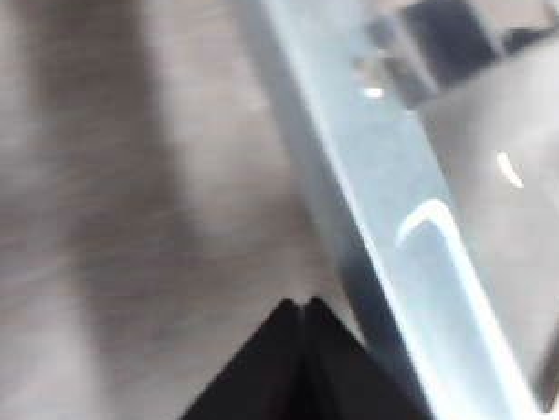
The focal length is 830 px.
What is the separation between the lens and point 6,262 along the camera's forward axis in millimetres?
139

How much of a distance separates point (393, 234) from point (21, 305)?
0.07 meters

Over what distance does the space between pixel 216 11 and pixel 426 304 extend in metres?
0.10

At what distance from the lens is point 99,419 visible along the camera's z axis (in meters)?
0.16

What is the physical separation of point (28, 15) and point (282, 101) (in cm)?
5.8

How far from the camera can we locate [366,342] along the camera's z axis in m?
0.12

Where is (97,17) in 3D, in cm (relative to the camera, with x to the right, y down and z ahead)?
(-3.5, -3.7, 15.6)

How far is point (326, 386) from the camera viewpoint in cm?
9.5

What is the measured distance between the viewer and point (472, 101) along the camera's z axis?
0.20 meters

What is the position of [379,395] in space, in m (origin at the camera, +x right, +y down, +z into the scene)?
(0.011, 0.020, 0.091)

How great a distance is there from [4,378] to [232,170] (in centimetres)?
7.3

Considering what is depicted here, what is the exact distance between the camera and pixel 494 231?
205mm

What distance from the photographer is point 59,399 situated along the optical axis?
0.491 ft

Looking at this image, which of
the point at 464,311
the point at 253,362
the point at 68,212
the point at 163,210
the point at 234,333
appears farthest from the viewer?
the point at 234,333

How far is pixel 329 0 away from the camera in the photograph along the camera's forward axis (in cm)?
11.6

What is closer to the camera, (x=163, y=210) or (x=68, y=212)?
(x=68, y=212)

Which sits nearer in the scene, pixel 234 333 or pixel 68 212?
pixel 68 212

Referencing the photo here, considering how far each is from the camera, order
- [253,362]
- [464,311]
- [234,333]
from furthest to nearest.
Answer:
[234,333], [464,311], [253,362]

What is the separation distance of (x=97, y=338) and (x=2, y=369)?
2.1 centimetres

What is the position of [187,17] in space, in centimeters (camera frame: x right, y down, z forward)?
(-2.0, -4.2, 17.9)

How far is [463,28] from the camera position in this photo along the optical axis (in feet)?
0.63

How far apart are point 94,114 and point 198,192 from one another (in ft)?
0.12
